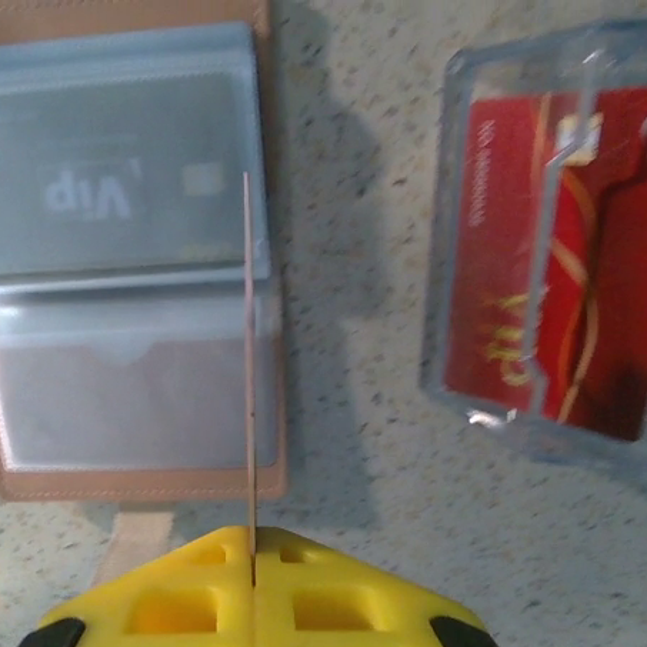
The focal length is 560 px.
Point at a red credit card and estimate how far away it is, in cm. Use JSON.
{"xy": [623, 199], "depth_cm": 13.0}
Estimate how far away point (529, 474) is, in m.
0.199
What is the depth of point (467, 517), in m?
0.207
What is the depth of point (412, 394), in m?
0.192
